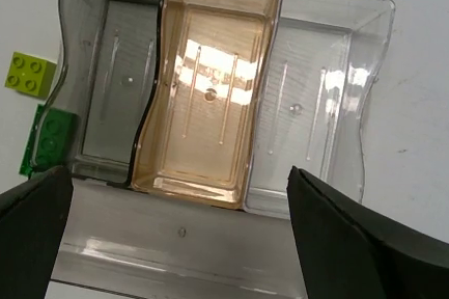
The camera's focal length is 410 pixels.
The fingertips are 19.8cm off the tabletop.
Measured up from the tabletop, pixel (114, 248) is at 0.0cm.
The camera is 34.7cm above the tabletop.
